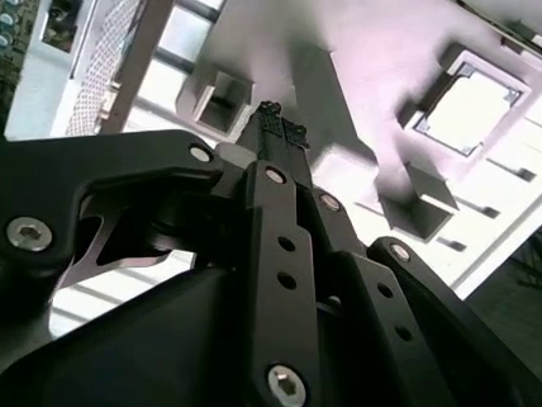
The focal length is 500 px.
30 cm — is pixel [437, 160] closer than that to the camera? no
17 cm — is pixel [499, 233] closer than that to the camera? no
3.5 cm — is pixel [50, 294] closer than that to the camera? no
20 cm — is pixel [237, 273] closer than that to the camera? yes
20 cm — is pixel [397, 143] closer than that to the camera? no
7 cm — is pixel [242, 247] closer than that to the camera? no
